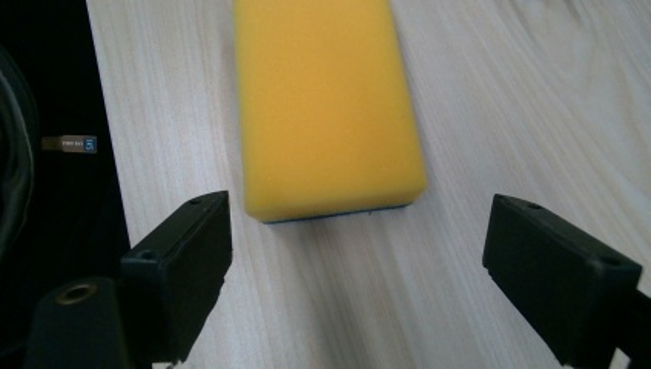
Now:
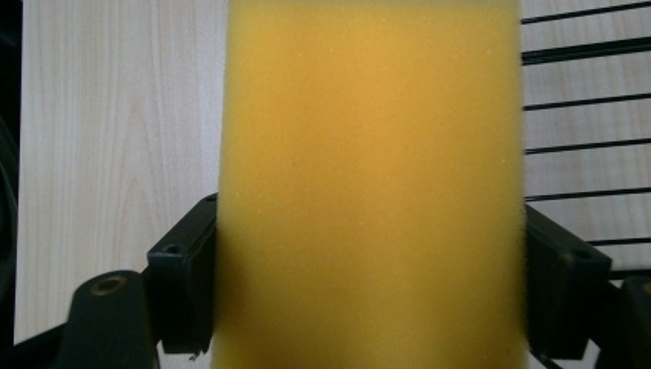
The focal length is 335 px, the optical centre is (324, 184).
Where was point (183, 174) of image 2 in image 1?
out of view
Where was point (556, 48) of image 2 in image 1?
out of view
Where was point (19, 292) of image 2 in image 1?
[108, 105]
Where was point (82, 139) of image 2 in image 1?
out of view
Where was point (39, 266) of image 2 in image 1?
[125, 78]
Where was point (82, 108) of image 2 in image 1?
out of view
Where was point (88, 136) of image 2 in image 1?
out of view
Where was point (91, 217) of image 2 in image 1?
[171, 26]
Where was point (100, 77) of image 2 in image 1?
out of view
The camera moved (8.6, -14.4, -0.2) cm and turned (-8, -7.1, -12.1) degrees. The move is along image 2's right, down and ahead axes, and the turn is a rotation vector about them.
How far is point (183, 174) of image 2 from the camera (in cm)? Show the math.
In image 1: out of view, so can't triangulate
Estimated depth: about 17.6 cm
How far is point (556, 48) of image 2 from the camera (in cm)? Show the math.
In image 1: out of view, so can't triangulate
Estimated depth: about 16.2 cm
